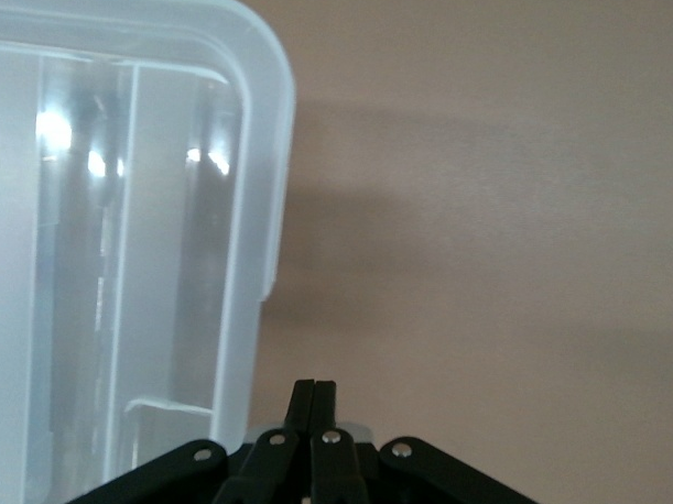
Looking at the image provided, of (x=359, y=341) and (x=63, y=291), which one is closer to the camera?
(x=63, y=291)

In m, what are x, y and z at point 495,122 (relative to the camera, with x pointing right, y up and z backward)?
(0.116, 0.095, -0.309)

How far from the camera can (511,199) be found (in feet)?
1.031

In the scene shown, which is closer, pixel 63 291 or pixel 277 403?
pixel 63 291

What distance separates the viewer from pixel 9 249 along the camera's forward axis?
0.852ft

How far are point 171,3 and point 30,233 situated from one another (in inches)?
7.39

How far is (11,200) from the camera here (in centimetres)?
25.7

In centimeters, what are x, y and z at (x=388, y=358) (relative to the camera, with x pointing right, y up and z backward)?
(4.1, -8.5, -34.0)

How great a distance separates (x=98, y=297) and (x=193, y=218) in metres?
0.078

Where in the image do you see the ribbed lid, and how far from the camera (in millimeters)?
[131, 259], 262 millimeters

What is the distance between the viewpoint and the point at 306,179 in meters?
0.331

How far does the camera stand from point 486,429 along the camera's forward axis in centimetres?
33.8

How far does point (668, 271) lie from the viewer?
0.306 meters

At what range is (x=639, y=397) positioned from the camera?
0.320 meters

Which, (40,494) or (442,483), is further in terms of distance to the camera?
(40,494)

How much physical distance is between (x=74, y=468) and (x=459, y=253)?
30.3cm

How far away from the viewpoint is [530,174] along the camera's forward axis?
31.0cm

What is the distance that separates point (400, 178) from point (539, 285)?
0.133 metres
